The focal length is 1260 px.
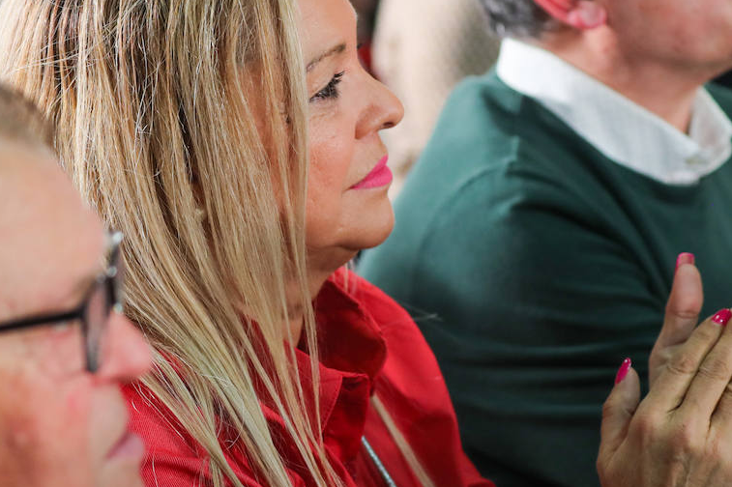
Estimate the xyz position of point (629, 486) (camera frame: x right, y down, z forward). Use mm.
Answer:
(255, 235, 1223)

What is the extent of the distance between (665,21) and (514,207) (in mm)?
370

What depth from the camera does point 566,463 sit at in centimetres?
153

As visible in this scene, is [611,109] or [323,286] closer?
[323,286]

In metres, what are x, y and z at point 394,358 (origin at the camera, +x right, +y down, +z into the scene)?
(0.03, 0.13, 1.43)

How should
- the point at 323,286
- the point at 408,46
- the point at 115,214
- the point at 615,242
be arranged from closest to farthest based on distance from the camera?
the point at 115,214 < the point at 323,286 < the point at 615,242 < the point at 408,46

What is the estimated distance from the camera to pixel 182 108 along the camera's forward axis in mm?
1152

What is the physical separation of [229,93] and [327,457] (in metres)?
0.36

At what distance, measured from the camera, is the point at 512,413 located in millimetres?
1552

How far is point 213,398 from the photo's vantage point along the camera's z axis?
1126 mm

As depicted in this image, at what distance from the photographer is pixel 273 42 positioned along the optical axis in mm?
1173

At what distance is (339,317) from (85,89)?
14.1 inches

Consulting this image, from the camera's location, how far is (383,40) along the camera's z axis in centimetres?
286

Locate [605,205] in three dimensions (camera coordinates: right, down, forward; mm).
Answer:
(307, -49, 1615)

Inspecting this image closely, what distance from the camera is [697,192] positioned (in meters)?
1.73

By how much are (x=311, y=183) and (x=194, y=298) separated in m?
0.17

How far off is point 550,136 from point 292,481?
0.69m

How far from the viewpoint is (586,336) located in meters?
1.54

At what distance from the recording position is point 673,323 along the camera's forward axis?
131cm

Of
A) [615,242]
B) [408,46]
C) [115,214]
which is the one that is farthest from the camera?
[408,46]

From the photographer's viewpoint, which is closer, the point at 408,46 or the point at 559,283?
the point at 559,283

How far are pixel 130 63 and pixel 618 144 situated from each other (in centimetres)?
78
